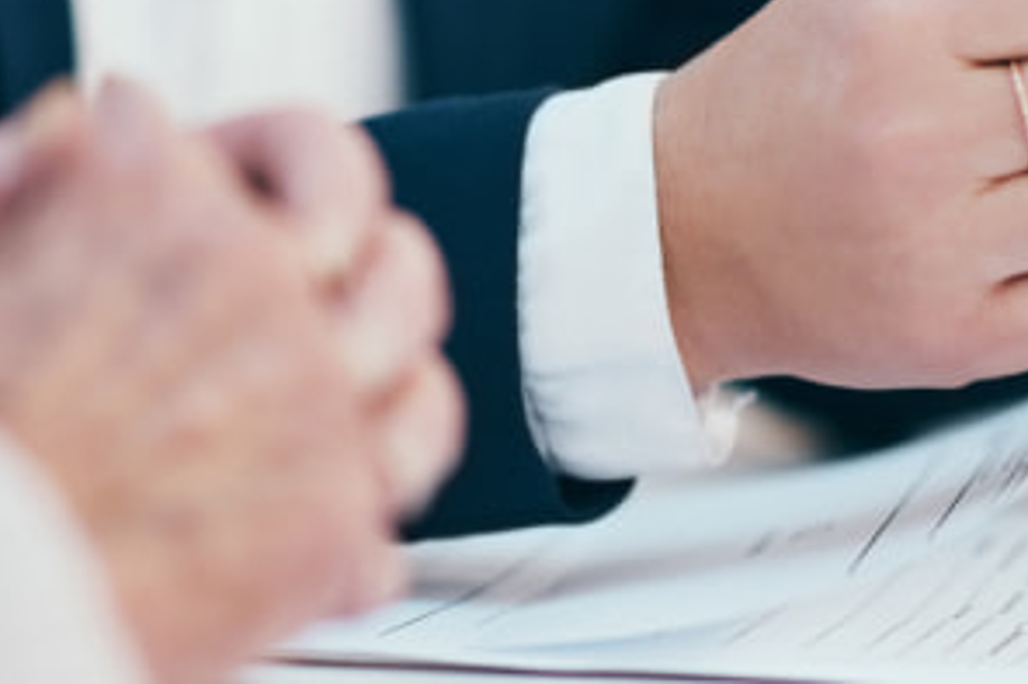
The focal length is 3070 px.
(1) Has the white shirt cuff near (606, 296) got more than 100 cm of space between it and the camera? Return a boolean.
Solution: false
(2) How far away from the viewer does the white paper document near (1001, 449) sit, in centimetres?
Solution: approx. 65.0 cm
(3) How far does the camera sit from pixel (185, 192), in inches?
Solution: approx. 17.2 in
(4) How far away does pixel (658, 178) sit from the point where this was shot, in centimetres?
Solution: approx. 58.3 cm
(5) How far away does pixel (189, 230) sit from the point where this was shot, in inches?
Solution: approx. 17.0 in
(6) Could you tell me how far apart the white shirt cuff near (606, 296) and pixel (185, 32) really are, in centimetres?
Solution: approx. 28.0 cm
